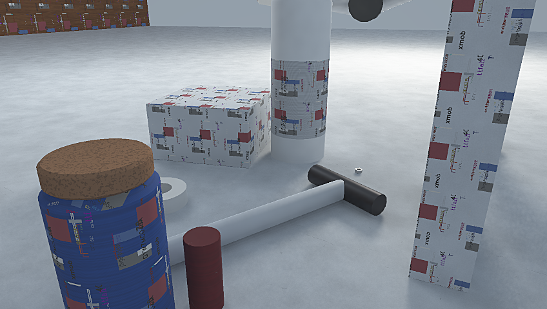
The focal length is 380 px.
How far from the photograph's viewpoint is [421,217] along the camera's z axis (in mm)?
314

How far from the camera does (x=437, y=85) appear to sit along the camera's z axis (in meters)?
1.181

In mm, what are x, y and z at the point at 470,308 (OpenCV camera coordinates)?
(158, 123, 303)

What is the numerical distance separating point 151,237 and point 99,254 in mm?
30

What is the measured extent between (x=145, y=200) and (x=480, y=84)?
0.235 metres

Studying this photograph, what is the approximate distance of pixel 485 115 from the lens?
269 millimetres

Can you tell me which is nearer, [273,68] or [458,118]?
[458,118]

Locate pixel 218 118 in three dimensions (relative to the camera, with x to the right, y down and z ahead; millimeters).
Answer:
(-80, -53, 549)

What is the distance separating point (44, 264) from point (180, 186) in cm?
16.3

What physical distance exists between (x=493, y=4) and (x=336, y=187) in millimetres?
259

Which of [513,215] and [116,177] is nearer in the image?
[116,177]

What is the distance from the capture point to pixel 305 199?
1.403 feet

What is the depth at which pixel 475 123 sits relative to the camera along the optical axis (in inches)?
10.77

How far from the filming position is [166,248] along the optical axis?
0.246 metres

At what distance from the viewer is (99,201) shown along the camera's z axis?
20.1 centimetres

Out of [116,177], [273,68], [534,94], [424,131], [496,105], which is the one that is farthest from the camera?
[534,94]

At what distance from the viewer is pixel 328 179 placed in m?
0.481

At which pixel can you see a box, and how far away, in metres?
(211,125), 0.556 metres

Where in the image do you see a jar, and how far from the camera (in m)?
(106,225), 0.203 m

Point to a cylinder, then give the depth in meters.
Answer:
(204,268), 0.277 meters
